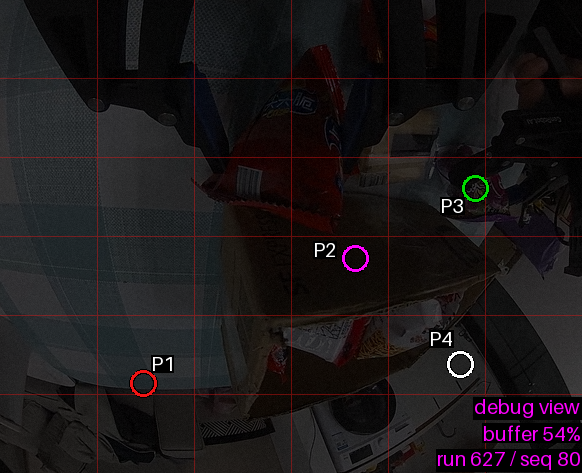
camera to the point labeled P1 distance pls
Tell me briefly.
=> About 30.3 centimeters from the camera.
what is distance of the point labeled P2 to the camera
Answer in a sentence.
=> I'd say 11.0 centimeters.
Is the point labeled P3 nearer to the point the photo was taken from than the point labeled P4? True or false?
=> true
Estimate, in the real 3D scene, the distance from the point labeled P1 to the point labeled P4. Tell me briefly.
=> approx 264.1 centimeters
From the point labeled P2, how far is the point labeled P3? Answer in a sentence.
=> My estimate is 15.9 centimeters.
